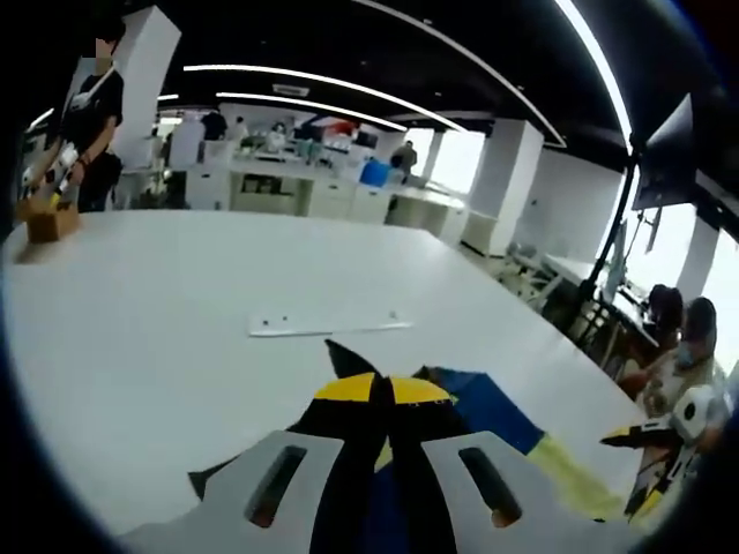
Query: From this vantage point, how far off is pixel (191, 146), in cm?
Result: 137.5 cm or so.
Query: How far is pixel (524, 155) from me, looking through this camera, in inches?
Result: Maybe 136.1 in.
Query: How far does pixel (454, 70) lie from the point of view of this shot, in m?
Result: I'd estimate 2.687 m.
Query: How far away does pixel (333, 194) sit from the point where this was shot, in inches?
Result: 84.6 in, roughly.
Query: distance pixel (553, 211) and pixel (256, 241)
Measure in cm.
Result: 506.5 cm or so.
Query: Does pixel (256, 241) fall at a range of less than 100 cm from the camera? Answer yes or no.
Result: yes
